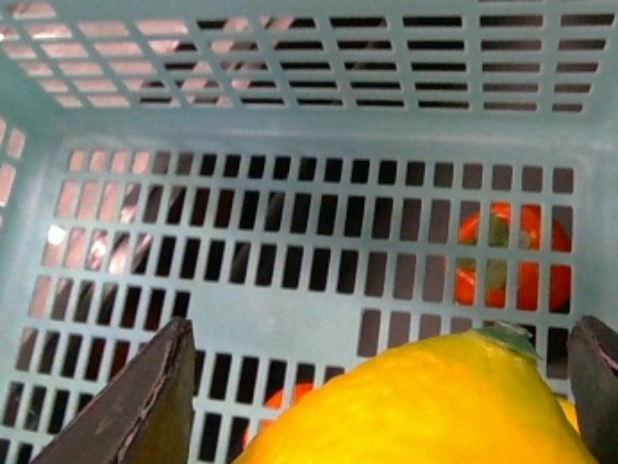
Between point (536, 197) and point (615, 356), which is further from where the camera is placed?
point (536, 197)

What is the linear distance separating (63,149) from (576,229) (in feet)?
0.93

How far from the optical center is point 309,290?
0.36 m

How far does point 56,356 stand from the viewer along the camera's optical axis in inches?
15.10

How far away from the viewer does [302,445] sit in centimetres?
7.9

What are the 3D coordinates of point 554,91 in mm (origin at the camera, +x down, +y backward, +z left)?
(-64, -317, -111)

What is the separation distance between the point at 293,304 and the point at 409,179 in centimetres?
8.7

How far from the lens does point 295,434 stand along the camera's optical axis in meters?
0.08

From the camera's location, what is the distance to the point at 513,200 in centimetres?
34.4

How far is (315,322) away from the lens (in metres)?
0.35

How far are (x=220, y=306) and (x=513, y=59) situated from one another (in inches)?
7.37

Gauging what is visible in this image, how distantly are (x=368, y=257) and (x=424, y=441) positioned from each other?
0.28m

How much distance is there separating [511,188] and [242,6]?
159mm

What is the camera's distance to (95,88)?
0.38m

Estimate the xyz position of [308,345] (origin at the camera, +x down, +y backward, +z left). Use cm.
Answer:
(5.5, -35.3, 0.0)

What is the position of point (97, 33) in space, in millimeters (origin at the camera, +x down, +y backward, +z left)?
(-92, -323, 97)

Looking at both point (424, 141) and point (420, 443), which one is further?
point (424, 141)

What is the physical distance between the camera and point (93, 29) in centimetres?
32.0

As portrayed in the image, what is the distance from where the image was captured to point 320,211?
374 mm

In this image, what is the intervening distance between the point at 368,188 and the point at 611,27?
14.2cm

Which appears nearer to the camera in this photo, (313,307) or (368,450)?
(368,450)
